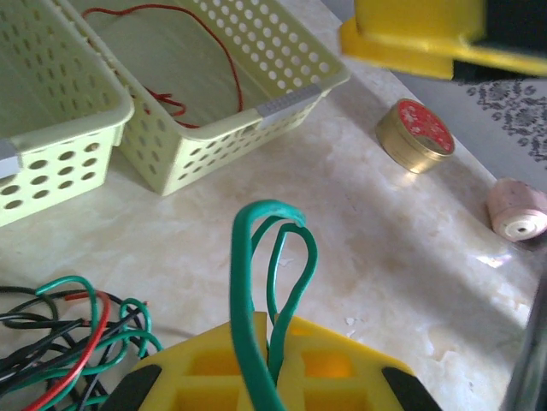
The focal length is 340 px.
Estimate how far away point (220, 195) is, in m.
0.284
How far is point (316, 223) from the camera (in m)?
0.314
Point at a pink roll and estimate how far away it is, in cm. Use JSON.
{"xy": [519, 211], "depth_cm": 41.2}
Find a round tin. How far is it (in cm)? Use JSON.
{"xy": [416, 136], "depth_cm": 40.9}
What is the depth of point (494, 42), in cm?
9.4
